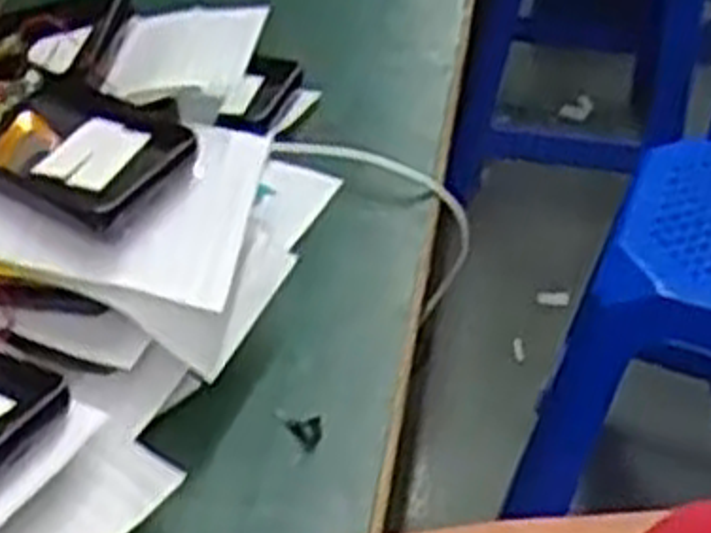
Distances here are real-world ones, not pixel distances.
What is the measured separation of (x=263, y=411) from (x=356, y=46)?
32.4 cm

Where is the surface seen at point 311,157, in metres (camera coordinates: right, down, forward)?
(-0.024, -0.058, 0.696)

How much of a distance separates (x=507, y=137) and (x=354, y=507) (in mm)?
1424

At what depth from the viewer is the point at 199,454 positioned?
1.745 ft

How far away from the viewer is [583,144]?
185.4 cm

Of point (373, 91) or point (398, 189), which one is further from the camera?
point (373, 91)

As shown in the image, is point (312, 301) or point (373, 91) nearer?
point (312, 301)

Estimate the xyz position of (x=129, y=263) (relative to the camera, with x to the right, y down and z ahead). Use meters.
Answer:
(-0.094, -0.001, 0.532)

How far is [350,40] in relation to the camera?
81.1cm

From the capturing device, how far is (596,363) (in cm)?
132.3

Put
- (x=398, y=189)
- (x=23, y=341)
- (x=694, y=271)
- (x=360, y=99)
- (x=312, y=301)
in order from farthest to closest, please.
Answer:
(x=694, y=271), (x=360, y=99), (x=398, y=189), (x=312, y=301), (x=23, y=341)

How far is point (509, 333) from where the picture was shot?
1.64m

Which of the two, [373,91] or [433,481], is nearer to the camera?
[373,91]

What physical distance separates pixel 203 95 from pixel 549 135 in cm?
129.3

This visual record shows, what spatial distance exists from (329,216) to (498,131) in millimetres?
1272

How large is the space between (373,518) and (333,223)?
0.18 m

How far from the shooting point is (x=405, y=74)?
801 mm

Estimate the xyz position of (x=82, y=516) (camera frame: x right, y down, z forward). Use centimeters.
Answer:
(-10.4, 9.6, 48.4)

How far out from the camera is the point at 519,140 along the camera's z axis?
189.6 centimetres

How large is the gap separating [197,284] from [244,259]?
0.04 m

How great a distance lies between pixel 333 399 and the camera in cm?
56.8

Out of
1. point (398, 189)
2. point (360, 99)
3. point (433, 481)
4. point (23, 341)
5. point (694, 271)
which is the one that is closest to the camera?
point (23, 341)

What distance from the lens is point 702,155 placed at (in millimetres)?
1274
